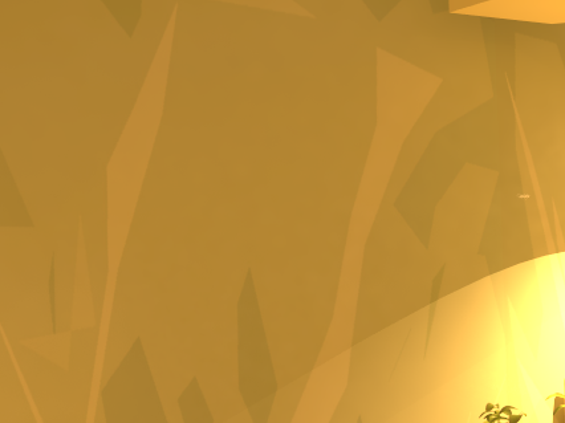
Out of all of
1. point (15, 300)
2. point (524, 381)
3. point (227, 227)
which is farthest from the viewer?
point (524, 381)

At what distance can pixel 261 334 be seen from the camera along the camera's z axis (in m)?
3.84

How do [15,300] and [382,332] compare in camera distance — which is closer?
[15,300]

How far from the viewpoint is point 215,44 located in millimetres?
3909

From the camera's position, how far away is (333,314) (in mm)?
3924

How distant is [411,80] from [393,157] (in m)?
0.28

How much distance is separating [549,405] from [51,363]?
5.75 ft

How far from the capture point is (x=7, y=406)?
3558 mm

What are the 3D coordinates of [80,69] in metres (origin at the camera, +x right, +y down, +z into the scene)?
(-0.61, -0.43, 3.76)

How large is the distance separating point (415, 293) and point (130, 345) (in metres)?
0.99

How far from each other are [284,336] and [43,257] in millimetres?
791

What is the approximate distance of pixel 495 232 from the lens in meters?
4.16

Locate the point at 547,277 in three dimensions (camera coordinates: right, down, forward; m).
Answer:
(0.96, 0.24, 4.21)

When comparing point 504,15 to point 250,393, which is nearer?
point 250,393

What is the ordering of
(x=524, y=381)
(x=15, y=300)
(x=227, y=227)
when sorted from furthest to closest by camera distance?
1. (x=524, y=381)
2. (x=227, y=227)
3. (x=15, y=300)

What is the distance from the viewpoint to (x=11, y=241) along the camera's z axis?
3626mm

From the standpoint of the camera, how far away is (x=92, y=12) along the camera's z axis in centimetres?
379

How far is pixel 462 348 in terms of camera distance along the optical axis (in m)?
4.07

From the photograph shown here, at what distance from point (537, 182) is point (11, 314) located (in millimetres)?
1889

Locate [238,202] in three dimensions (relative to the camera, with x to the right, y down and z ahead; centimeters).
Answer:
(-14, -3, 387)

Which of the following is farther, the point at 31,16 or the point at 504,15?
the point at 504,15

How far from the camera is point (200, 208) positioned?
3.82 m

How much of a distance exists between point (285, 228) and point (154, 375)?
0.64 meters
